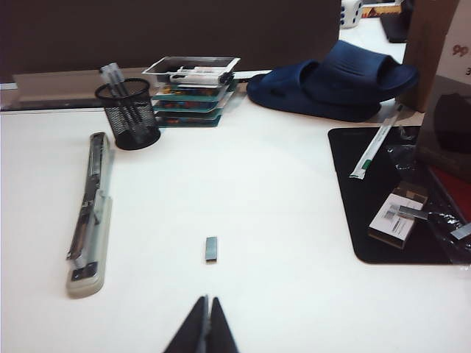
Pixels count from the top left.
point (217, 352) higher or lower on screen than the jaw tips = Lower.
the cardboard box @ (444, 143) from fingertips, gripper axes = Right by 26.6 centimetres; down by 11.0 centimetres; forward by 33.6 centimetres.
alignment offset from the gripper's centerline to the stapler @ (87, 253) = Left by 16.7 centimetres; down by 19.1 centimetres.
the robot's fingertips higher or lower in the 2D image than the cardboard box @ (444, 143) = Lower.
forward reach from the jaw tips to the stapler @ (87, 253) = 21.2 centimetres.
